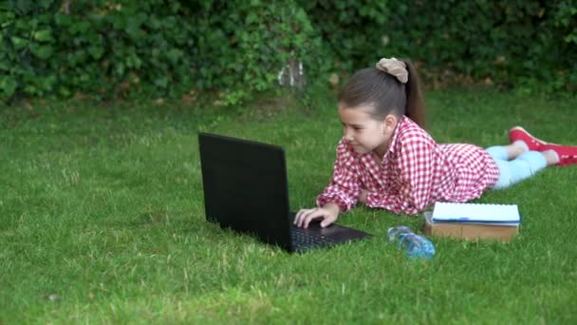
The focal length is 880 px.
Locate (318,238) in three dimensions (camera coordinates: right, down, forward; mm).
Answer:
(151, 382, 4438)

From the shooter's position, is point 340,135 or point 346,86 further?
point 340,135

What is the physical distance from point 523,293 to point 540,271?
315mm

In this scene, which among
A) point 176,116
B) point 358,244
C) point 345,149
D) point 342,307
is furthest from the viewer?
point 176,116

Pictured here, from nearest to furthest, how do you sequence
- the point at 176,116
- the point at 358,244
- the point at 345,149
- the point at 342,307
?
the point at 342,307, the point at 358,244, the point at 345,149, the point at 176,116

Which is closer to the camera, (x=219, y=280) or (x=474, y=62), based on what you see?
(x=219, y=280)

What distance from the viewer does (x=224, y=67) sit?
31.3ft

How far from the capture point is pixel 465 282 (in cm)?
375

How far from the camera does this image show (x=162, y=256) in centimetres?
420

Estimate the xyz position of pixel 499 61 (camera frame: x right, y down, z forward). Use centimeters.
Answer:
(250, -119, 1035)

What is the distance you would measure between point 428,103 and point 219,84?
2.28m

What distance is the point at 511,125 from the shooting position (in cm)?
814

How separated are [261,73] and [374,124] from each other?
376 centimetres

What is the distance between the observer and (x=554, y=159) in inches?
251

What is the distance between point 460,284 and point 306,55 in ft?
16.8

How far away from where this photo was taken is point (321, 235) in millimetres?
4496

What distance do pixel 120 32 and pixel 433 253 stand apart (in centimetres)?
619

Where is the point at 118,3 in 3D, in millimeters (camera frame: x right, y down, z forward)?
(-1820, -1699, 9359)

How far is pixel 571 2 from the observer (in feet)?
30.8

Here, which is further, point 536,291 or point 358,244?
point 358,244

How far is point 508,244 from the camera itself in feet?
14.2

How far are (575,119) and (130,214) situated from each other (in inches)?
198

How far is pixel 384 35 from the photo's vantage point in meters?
10.4
